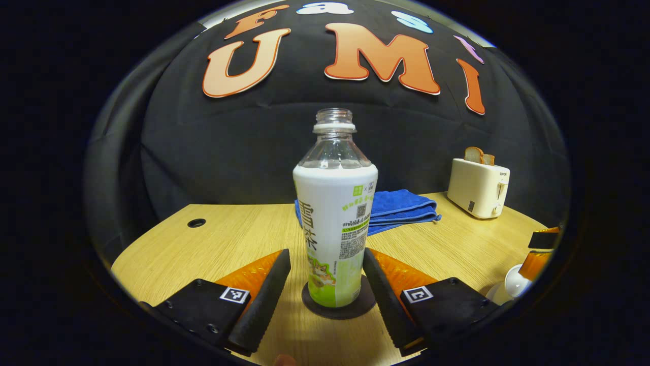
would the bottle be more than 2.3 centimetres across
yes
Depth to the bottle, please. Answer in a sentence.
The depth is 8.6 centimetres.
